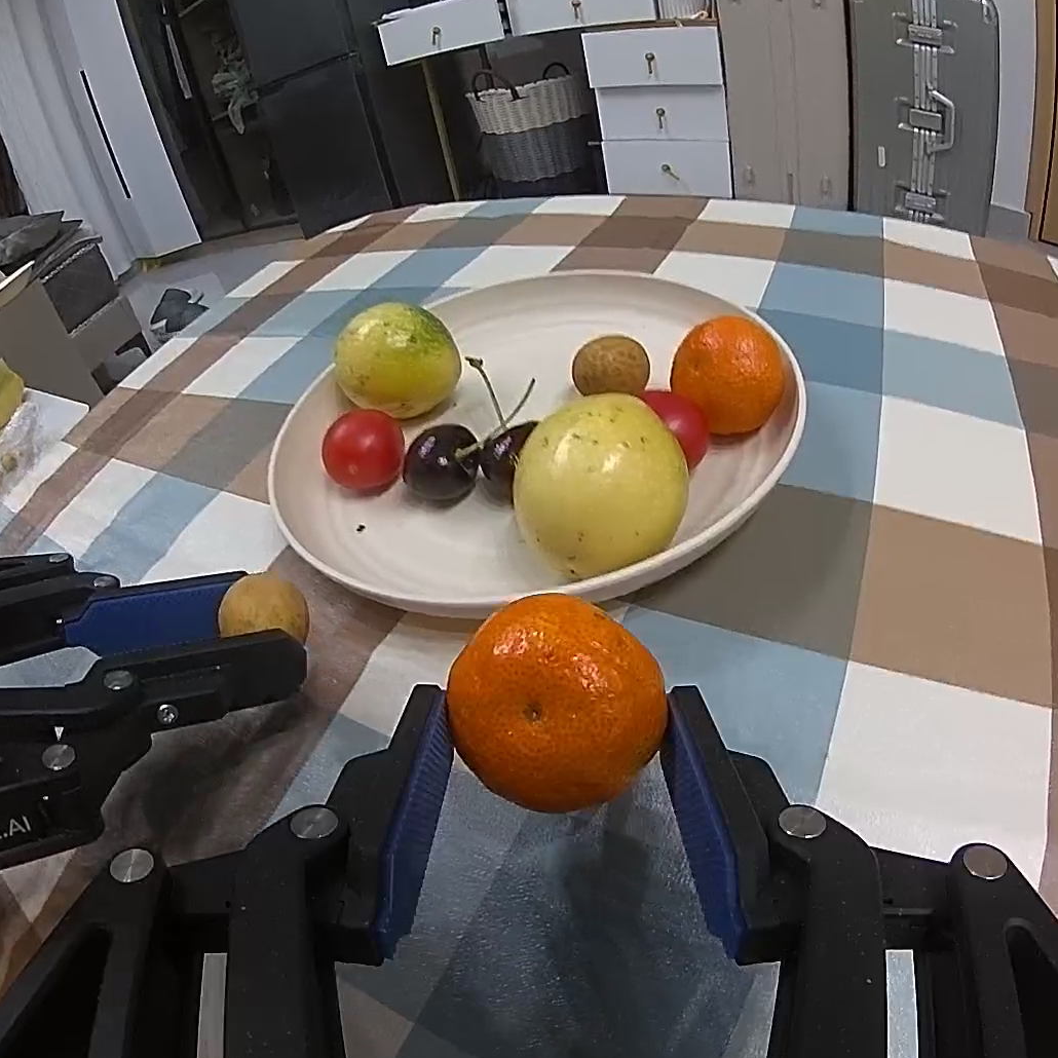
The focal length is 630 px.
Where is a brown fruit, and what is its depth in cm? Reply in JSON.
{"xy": [613, 361], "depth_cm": 21.6}
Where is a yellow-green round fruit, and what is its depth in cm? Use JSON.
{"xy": [602, 482], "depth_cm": 15.2}
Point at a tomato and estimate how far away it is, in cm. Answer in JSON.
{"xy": [362, 449], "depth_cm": 21.2}
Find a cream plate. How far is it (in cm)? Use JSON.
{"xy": [464, 560], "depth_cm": 19.6}
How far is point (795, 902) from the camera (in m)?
0.065
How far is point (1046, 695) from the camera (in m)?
0.130
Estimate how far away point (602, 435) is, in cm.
15.4
